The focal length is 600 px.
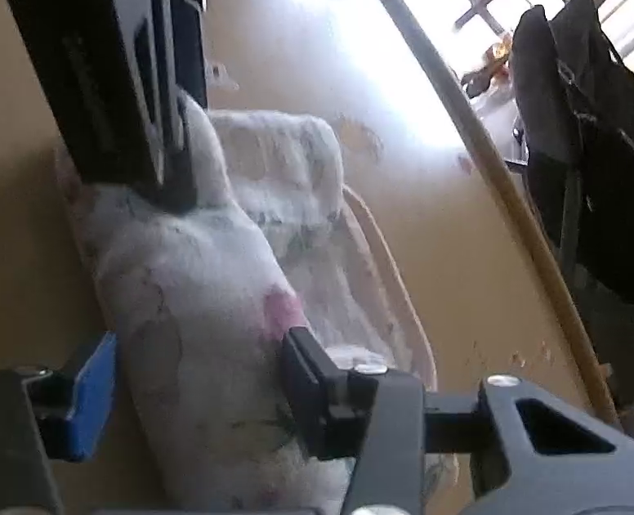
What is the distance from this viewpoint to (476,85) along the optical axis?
960mm

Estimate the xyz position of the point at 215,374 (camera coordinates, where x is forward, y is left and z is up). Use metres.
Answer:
(0.142, 0.023, -0.028)

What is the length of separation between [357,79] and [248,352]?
0.830 feet

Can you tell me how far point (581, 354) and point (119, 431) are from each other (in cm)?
30.1

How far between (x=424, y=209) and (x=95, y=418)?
0.259 meters

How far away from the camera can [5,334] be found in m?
0.162

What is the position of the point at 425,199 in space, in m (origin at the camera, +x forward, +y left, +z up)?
(0.341, -0.062, 0.032)

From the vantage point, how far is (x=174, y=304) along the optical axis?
144mm

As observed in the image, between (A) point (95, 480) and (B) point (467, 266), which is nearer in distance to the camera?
(A) point (95, 480)

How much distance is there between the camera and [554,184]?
785 mm

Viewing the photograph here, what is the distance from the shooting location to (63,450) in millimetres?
91

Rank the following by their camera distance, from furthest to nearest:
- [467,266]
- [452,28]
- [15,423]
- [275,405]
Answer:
1. [452,28]
2. [467,266]
3. [275,405]
4. [15,423]

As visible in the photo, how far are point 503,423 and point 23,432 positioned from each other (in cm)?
6.7

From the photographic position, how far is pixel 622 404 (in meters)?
1.204

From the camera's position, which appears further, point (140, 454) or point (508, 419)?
point (140, 454)

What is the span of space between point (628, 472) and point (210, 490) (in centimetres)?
10.0

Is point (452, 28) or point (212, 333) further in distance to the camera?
point (452, 28)

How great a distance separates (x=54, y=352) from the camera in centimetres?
16.9

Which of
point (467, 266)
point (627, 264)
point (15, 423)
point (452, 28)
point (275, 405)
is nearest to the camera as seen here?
point (15, 423)

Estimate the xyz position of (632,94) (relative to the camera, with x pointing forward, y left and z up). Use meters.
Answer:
(1.005, -0.605, 0.281)

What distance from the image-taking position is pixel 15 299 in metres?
0.169

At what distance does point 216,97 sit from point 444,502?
20.6 cm

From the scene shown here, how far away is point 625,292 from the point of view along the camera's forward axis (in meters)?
0.769
